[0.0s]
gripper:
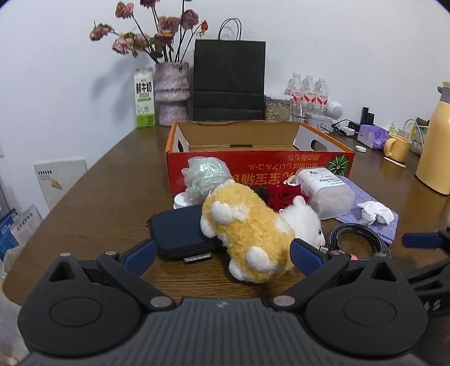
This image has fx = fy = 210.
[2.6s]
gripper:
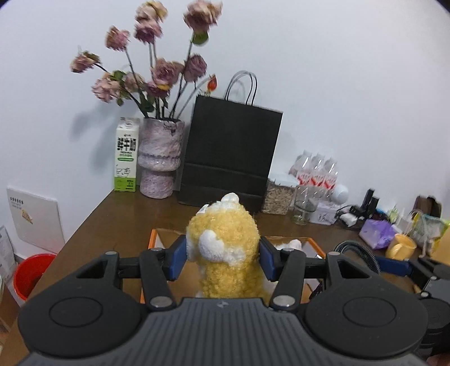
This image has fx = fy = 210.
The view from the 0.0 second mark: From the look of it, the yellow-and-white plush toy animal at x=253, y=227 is 173 mm from the camera.
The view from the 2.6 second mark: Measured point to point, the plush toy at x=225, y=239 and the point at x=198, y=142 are 493 mm apart.
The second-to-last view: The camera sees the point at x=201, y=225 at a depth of 197 mm.
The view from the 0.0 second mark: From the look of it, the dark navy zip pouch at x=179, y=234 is 215 mm from the camera.
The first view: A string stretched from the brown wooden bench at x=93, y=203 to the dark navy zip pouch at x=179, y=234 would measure 190 mm.
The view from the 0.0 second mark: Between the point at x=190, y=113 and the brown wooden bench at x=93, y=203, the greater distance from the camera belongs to the point at x=190, y=113.
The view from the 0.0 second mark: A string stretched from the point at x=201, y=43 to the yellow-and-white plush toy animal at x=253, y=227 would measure 702 mm.
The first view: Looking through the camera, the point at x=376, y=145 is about 615 mm away.
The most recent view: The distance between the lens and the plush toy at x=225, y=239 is 130 mm.
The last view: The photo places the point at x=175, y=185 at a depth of 700 mm.
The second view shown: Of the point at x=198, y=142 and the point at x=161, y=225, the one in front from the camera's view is the point at x=161, y=225.
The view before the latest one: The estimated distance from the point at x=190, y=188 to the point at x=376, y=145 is 721 mm.
